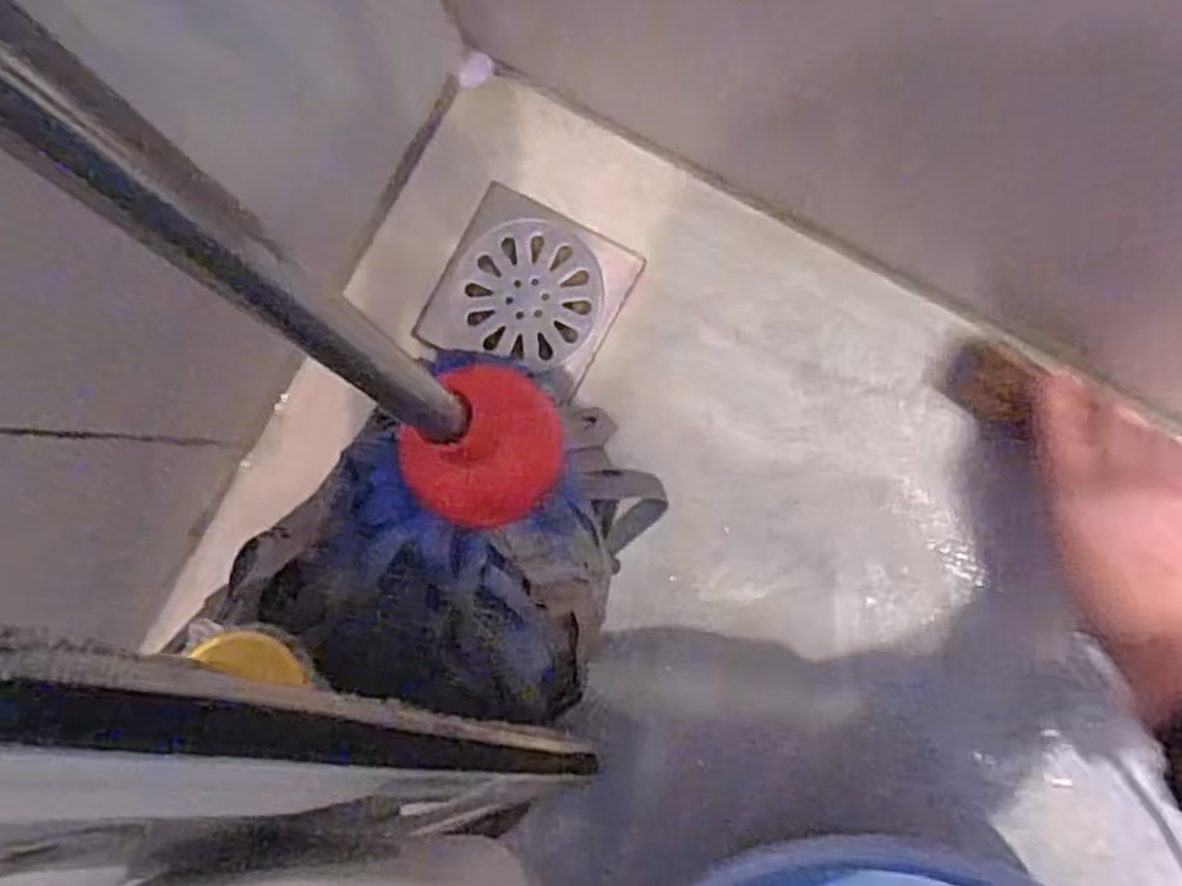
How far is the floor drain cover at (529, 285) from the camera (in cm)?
51.8
